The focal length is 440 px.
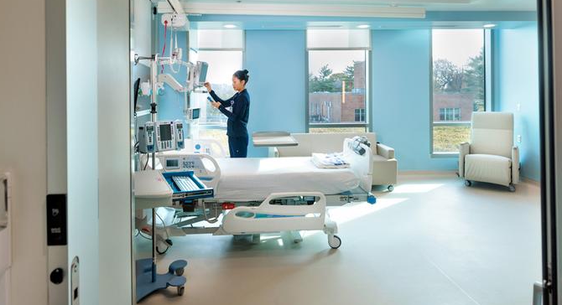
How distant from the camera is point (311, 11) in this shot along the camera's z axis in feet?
19.3

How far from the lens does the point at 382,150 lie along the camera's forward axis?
22.1 ft

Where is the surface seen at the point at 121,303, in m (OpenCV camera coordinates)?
(-0.59, 0.55, 1.58)

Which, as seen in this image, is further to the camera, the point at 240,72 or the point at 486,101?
the point at 486,101

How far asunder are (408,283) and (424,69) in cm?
502

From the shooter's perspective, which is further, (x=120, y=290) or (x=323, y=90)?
(x=323, y=90)

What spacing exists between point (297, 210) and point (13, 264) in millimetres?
2851

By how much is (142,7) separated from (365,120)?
426cm

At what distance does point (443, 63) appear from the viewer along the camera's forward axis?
7601 millimetres

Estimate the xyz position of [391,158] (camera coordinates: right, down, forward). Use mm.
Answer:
(1613, 92, 6524)

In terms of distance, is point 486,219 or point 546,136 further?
point 486,219

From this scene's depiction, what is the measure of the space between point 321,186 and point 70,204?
2.98 metres

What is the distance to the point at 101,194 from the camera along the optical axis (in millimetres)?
1287

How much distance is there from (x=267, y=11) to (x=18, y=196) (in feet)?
17.1

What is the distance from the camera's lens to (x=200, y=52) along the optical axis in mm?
7005

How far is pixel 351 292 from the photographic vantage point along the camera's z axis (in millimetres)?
3079

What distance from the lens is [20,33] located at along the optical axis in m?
0.98

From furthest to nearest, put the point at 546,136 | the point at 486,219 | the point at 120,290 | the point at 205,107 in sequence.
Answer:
the point at 205,107 → the point at 486,219 → the point at 120,290 → the point at 546,136

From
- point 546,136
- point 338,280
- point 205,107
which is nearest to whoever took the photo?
point 546,136

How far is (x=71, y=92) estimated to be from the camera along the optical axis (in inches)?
40.0

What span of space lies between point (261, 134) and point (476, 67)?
4.08 m

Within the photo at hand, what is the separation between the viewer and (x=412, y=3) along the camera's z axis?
587 centimetres

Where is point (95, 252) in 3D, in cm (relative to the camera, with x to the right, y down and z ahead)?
(-52, 28, 121)
